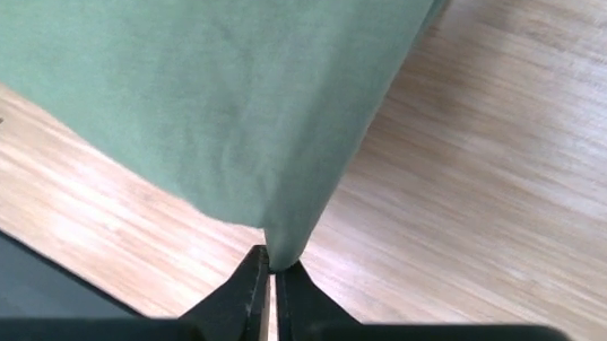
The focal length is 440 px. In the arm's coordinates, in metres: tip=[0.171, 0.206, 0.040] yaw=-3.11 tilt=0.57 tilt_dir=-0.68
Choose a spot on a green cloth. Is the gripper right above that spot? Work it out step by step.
Green cloth: pixel (225, 61)
Going straight down, the gripper lands at: (291, 227)
Offset right in the image: about -0.029 m
Offset up in the image: about 0.056 m
Image right, in the arm's axes = (cos(yaw), sin(yaw)) = (cos(-3.11), sin(-3.11)) = (-1.000, -0.032)
Image up, in the arm's axes = (-sin(yaw), cos(yaw)) = (0.032, -1.000)
Move = offset right * image right + offset up * image up = -0.029 * (-1.000, -0.032) + 0.056 * (0.032, -1.000) = (0.031, -0.055) m
Goal = tip + move = (0.171, 0.206) + (0.031, -0.055) = (0.202, 0.151) m
Distance to move = sqrt(0.031^2 + (-0.055)^2) = 0.063 m
Lined up (within 0.02 m)? 0.063 >= 0.02, so no
